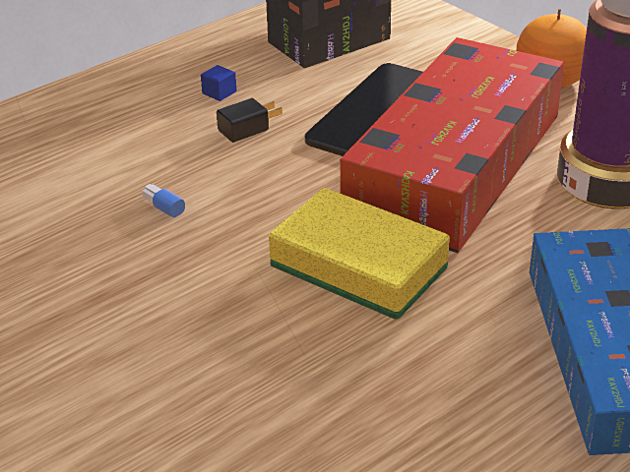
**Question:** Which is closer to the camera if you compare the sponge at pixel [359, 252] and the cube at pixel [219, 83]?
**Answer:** The sponge.

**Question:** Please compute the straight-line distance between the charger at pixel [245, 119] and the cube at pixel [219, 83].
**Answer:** ~6.9 cm.

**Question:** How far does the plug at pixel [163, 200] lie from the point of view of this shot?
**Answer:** ~91.3 cm.

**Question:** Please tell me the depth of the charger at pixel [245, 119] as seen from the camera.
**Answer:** ~99.5 cm.

